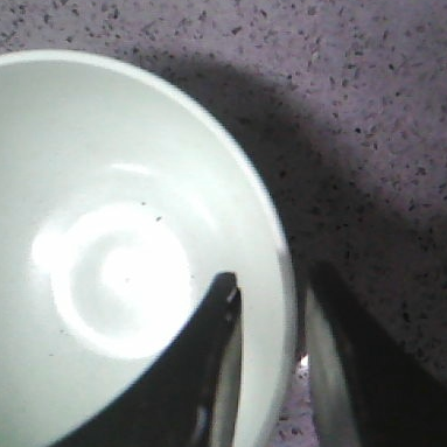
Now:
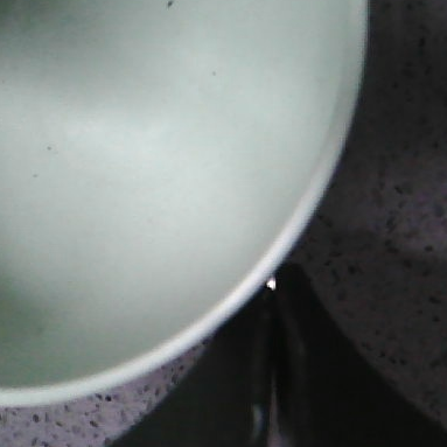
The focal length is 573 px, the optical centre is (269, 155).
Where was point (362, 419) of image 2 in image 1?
on the gripper
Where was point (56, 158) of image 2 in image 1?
[60, 349]
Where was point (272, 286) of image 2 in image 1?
on the gripper
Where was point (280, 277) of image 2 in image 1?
on the gripper
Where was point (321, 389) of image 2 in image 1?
on the gripper
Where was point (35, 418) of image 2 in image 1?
out of view
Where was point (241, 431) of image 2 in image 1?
on the gripper
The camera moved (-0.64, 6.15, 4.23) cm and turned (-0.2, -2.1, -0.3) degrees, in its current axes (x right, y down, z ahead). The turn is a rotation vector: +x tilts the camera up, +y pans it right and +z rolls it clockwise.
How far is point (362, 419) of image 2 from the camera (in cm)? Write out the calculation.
In image 1: it moves with the camera, so can't triangulate
Depth: about 6.5 cm
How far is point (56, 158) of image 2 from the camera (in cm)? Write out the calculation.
In image 1: (60, 349)
Lens distortion: small
With the camera's turn undone = (60, 349) rotated by (0.2, 2.1, 0.3) degrees = (83, 343)
Disparity in y = 343 - 158 = 185 px
Pixels from centre = 343 - 155 = 188 px
Depth = (focal length * move down - pixels from centre * move ahead) / disparity = (573 * 6.15 - 188 * 4.23) / 185 = (3523.95 - 795.24) / 185 = 2728.71 / 185 = 14.7 cm
